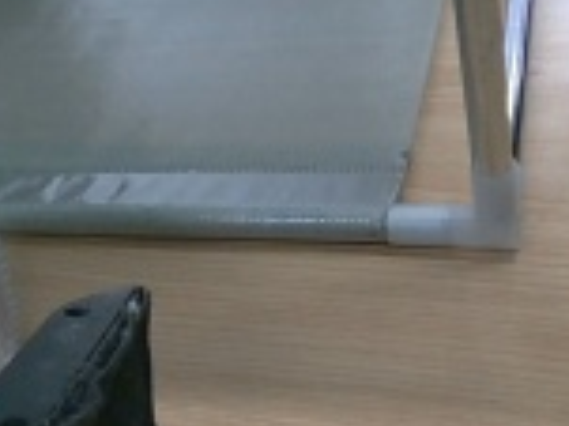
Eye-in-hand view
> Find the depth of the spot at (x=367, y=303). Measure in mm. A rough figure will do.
That's 219 mm.
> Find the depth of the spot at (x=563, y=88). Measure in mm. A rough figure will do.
That's 266 mm.
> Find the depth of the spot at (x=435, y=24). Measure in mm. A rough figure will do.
That's 306 mm.
